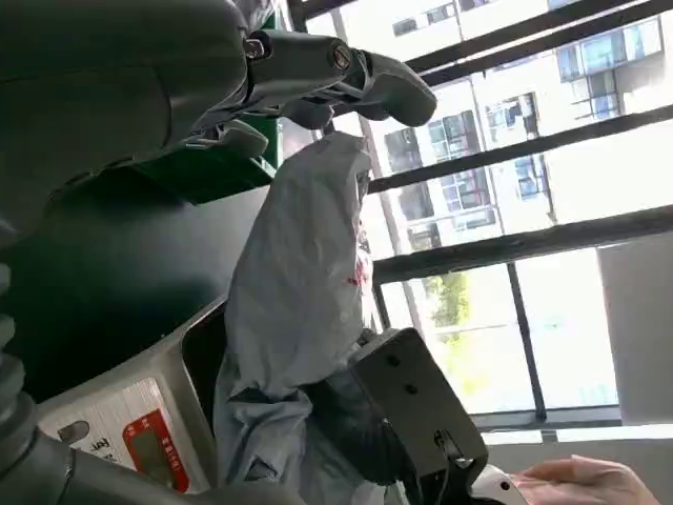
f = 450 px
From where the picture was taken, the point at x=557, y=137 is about 8.3 feet away.
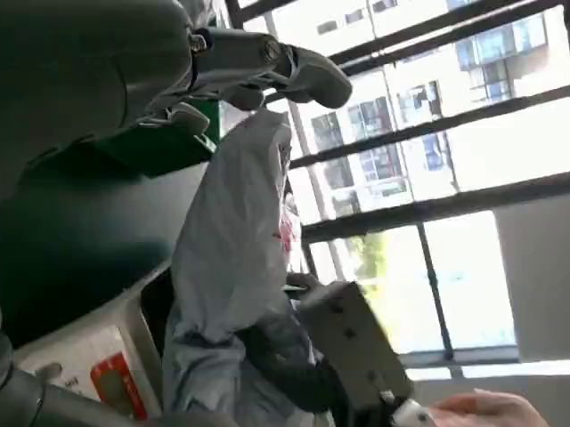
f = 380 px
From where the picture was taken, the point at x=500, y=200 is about 8.5 feet away.
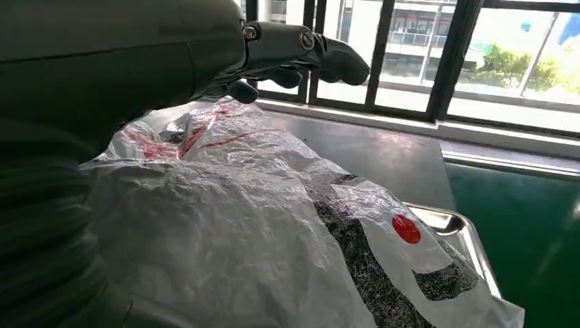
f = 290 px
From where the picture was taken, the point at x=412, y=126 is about 7.8 feet away.
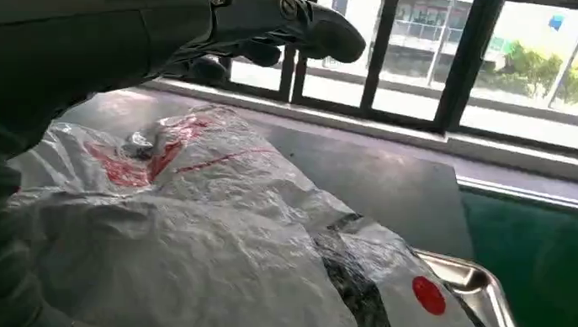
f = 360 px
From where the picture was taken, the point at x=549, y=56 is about 7.3 feet away.
